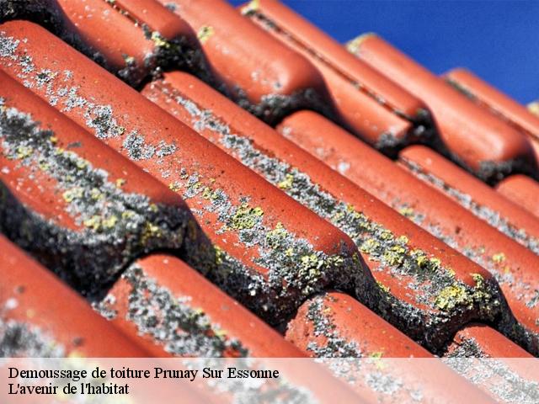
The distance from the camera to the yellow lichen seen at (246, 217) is 0.81 m.
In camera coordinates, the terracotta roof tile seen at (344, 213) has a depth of 0.89 m.
